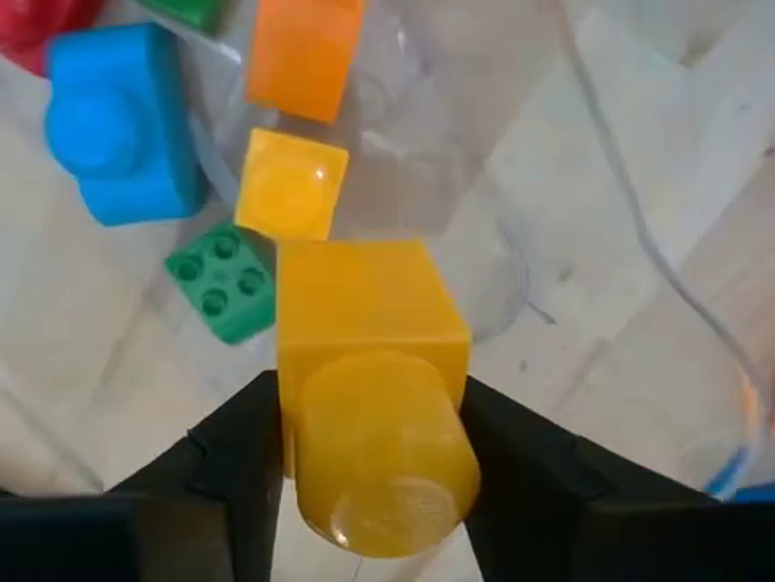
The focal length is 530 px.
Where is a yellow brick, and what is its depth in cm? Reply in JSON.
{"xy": [294, 175], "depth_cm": 15.7}
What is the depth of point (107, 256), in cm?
20.9
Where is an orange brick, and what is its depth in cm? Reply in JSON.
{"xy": [307, 29], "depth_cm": 15.1}
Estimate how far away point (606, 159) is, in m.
0.20
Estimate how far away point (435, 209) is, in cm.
20.1
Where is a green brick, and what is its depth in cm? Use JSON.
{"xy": [225, 282], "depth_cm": 18.3}
